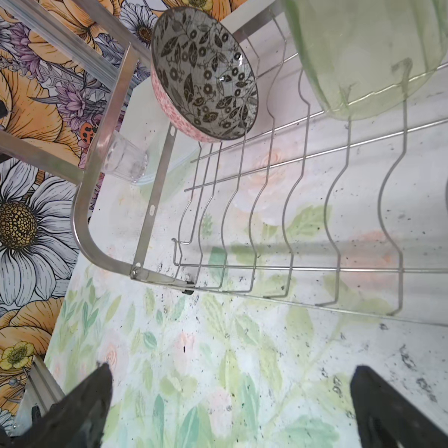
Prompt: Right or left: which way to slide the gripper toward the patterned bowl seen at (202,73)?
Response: Left, as far as I can tell.

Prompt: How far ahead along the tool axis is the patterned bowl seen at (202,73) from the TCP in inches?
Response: 10.5 inches forward.

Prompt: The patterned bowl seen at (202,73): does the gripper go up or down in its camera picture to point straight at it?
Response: Needs to go up.

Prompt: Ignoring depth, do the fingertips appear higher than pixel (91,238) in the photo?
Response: No.

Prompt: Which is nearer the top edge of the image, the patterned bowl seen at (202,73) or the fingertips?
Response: The patterned bowl seen at (202,73) is closer to the top edge than the fingertips.

